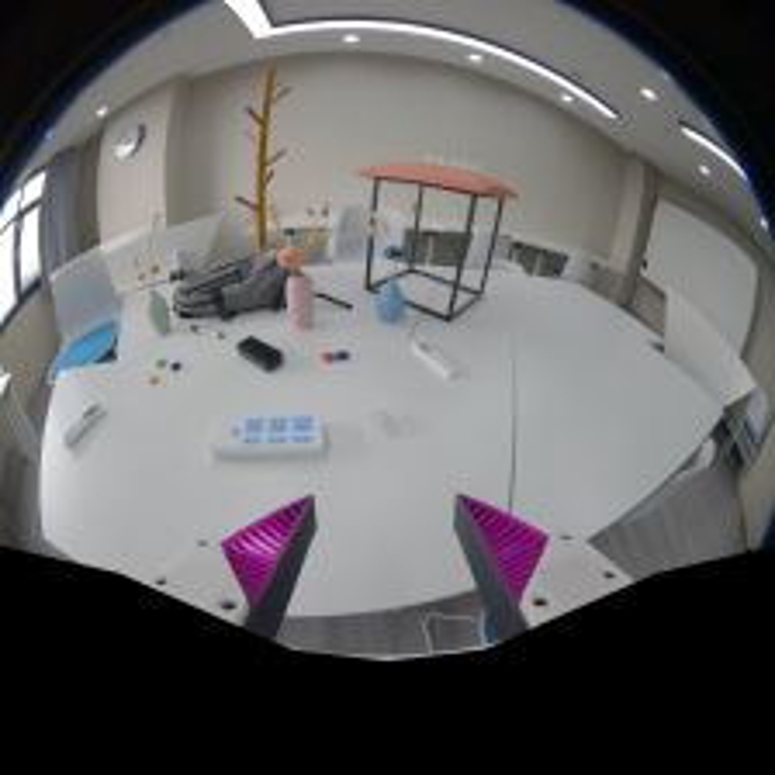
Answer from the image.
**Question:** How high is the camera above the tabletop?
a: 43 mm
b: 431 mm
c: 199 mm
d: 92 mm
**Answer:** b

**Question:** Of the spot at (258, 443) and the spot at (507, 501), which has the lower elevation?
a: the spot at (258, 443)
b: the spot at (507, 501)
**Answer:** b

